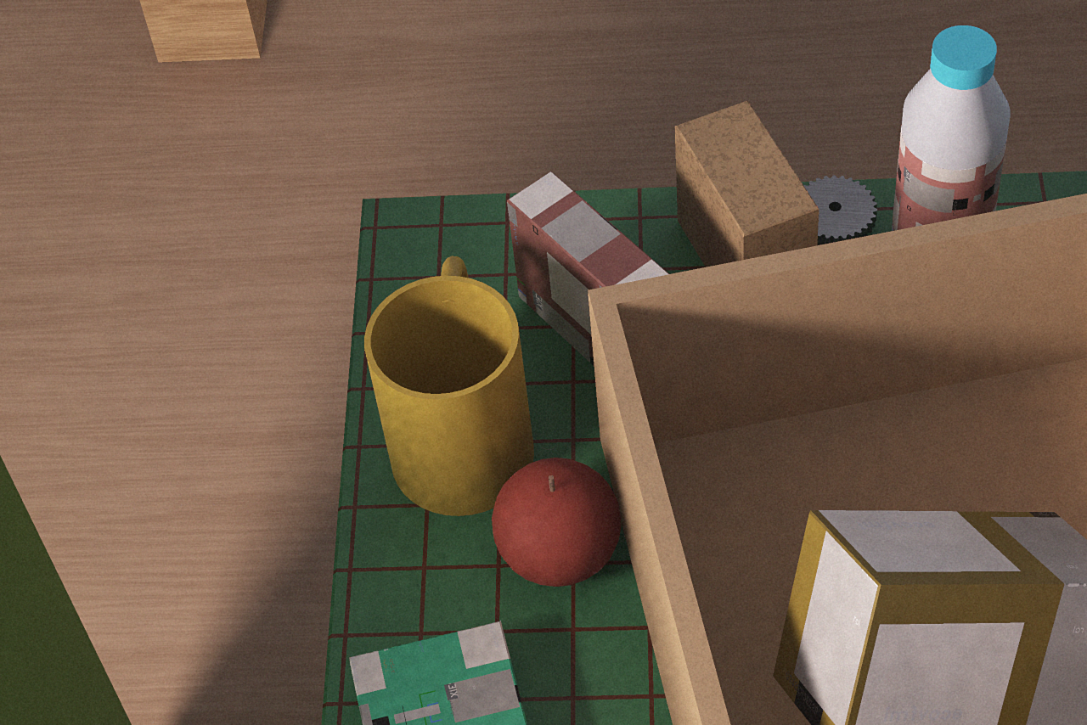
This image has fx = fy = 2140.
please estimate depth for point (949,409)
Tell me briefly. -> Along the camera's viewing axis, point (949,409) is 105.8 centimetres out.
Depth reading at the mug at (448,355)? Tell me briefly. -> Along the camera's viewing axis, the mug at (448,355) is 105.3 centimetres out.
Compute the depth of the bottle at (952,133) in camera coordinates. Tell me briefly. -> The depth of the bottle at (952,133) is 102.7 centimetres.
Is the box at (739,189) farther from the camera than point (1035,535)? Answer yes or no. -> Yes
